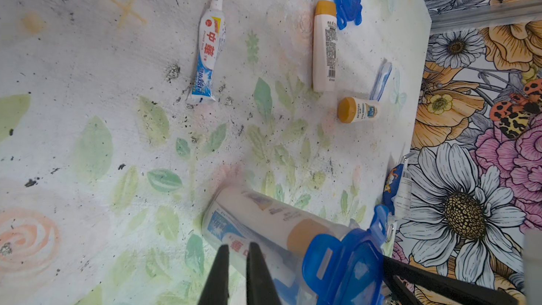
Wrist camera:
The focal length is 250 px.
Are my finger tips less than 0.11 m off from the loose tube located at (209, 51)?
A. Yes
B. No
B
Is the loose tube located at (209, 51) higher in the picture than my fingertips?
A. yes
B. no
A
